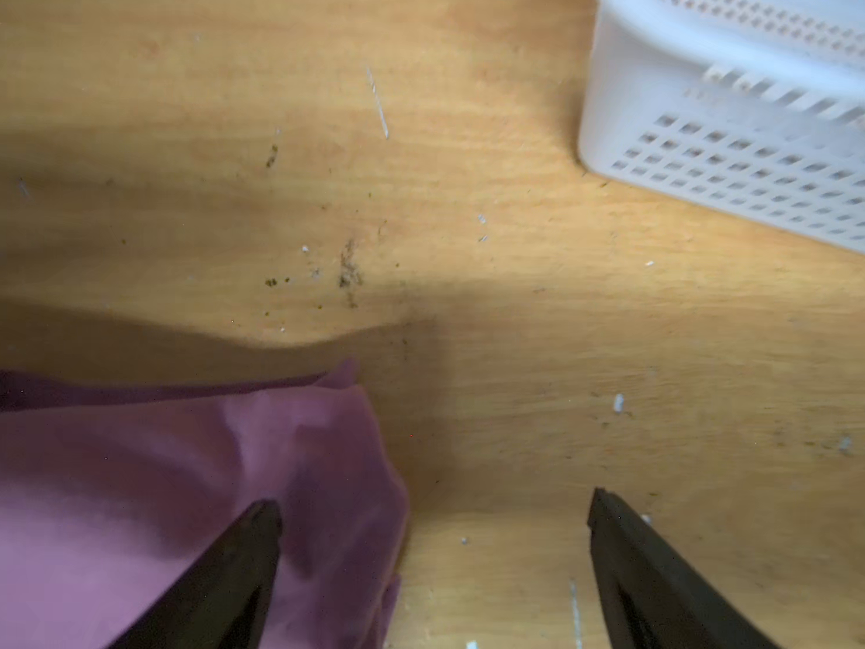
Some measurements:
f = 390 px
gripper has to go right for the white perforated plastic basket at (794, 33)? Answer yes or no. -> yes
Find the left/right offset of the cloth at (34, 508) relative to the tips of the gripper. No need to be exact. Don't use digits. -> thirteen centimetres to the left
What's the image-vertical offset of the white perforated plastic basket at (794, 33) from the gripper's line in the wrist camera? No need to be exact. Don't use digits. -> twelve centimetres up
